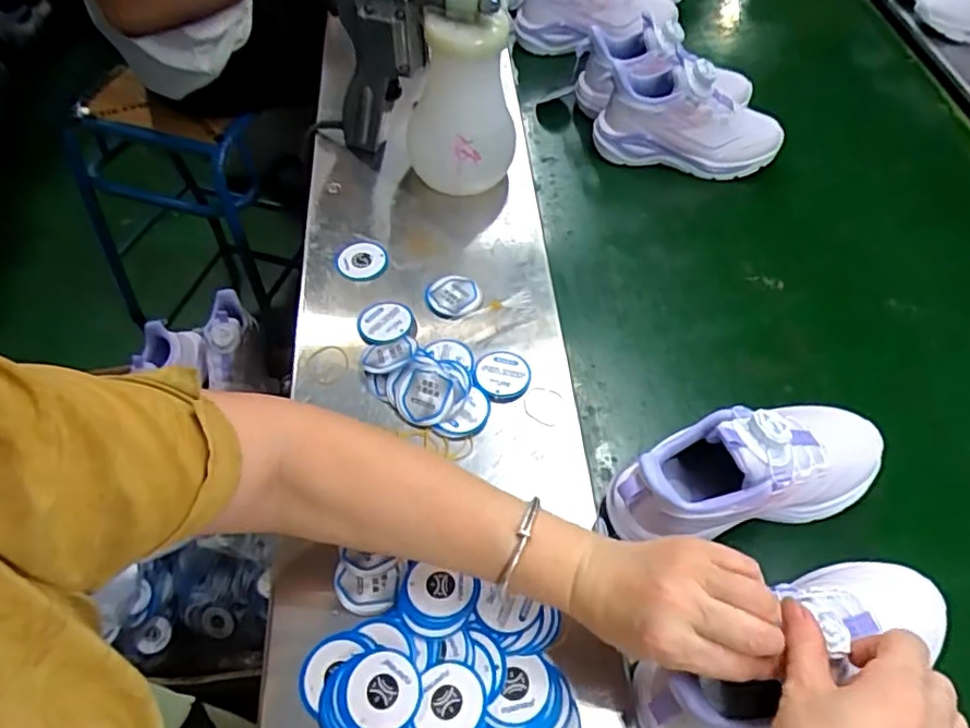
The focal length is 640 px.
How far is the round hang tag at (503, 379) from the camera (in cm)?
54.5
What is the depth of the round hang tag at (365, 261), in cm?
61.4
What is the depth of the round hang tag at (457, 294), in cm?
59.0
